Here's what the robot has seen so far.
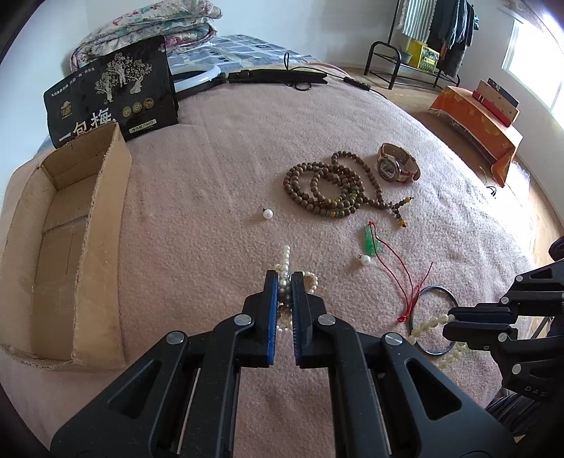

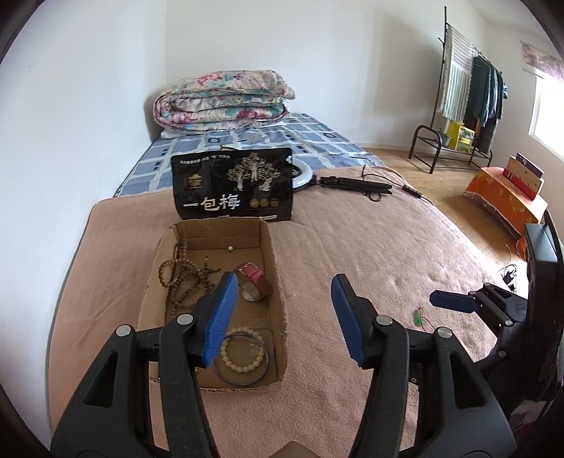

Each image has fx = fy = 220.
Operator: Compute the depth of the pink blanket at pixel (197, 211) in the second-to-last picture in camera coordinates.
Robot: I'd say 8 in.
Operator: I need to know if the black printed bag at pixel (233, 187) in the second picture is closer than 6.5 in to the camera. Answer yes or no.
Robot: No.
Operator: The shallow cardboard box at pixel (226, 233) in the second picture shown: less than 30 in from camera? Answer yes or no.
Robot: Yes.
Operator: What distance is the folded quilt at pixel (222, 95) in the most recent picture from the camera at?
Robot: Approximately 37 in.
